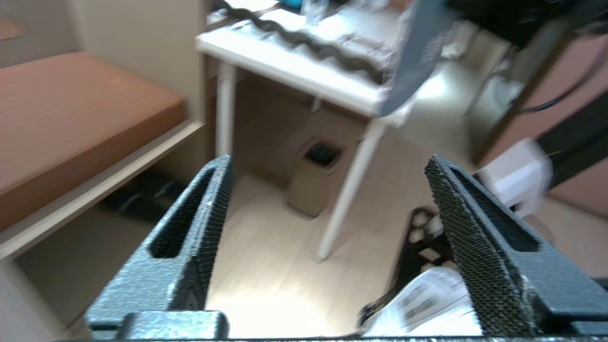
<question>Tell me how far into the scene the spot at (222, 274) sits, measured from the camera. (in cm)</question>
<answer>about 109.5 centimetres</answer>
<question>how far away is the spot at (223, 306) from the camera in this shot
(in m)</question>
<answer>about 1.015 metres</answer>
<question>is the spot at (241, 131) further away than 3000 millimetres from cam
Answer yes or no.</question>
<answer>no</answer>
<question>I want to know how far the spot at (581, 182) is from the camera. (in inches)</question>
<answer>about 67.7 inches</answer>
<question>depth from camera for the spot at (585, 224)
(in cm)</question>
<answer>about 176.0 centimetres</answer>
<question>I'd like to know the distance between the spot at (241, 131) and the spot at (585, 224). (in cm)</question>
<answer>about 206.4 centimetres</answer>
